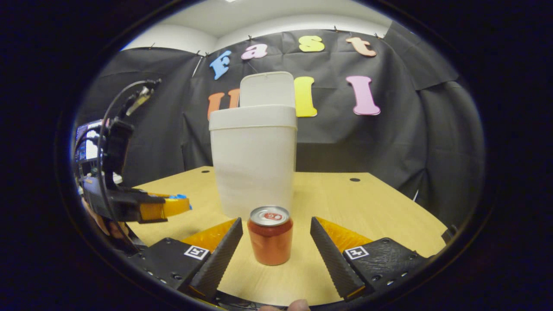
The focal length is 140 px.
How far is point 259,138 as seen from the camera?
0.252m

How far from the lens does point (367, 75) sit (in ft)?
1.752

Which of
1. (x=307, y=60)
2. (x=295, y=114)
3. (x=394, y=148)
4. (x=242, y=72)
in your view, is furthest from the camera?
(x=242, y=72)

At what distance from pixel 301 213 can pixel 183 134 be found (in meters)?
1.157

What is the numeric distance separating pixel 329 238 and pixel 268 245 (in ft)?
0.316

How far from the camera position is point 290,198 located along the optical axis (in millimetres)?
292

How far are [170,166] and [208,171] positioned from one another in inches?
18.24

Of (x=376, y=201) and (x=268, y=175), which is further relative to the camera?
(x=376, y=201)

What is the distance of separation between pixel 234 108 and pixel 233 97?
74.9 centimetres

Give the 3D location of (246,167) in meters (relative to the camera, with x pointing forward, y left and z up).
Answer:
(0.264, 0.060, -0.015)

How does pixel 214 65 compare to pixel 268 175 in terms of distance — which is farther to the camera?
pixel 214 65

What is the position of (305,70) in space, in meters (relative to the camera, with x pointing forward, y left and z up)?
(0.675, -0.176, 0.644)

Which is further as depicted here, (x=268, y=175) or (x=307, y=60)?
(x=307, y=60)

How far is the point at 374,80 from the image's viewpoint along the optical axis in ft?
1.704

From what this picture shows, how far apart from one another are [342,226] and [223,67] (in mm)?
1376

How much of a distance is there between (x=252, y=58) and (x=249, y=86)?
0.726m

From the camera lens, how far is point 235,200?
0.284 metres

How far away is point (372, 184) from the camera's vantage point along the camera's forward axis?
0.492 m

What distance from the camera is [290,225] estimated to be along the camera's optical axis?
16.2 cm

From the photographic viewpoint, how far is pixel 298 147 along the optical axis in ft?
2.449

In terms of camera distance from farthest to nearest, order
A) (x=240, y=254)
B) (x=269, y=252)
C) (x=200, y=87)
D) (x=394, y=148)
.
(x=200, y=87)
(x=394, y=148)
(x=240, y=254)
(x=269, y=252)

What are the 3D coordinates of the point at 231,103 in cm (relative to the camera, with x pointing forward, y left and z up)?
(85.3, 32.6, 45.6)

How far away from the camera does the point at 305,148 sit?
2.412 ft
